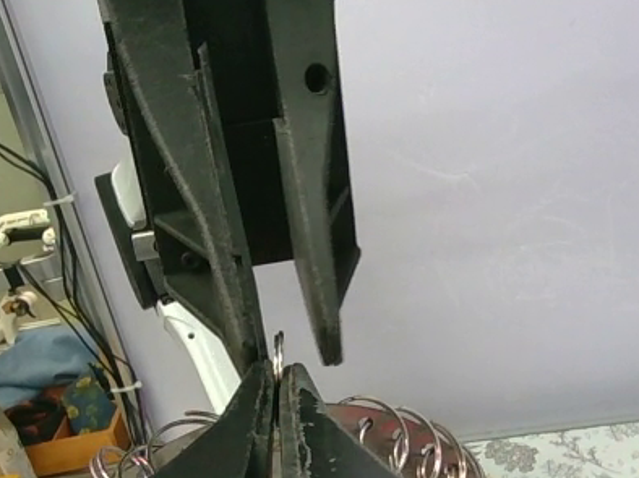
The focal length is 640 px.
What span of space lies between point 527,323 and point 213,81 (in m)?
0.68

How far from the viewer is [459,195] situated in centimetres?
74.7

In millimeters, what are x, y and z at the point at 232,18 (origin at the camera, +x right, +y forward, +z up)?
(-26, 193, 65)

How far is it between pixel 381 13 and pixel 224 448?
2.175 feet

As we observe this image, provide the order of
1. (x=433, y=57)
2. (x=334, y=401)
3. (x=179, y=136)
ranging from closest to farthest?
1. (x=179, y=136)
2. (x=433, y=57)
3. (x=334, y=401)

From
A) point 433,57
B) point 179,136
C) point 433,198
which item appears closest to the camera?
point 179,136

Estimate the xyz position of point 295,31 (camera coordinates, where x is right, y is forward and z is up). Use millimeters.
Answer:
(-7, 185, 58)

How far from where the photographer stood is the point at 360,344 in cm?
81.1

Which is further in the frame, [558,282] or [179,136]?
[558,282]

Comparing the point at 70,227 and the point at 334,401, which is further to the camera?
the point at 334,401

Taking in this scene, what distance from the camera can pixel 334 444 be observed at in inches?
3.65

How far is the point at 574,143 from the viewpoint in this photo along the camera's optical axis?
725 mm

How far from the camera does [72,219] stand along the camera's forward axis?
2.483ft

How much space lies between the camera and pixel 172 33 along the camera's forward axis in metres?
0.18

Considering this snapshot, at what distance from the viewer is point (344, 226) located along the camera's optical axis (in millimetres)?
225

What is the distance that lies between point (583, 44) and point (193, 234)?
62.1cm

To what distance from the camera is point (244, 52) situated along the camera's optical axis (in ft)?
0.65

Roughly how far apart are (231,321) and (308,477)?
8.0cm

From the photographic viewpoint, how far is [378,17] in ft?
2.28

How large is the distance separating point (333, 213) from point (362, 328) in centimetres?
60.8

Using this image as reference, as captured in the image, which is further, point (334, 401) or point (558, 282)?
point (334, 401)

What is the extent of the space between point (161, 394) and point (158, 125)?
0.73m

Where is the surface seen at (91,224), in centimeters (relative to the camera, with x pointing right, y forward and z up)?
(-28.0, 77.0, 1.8)
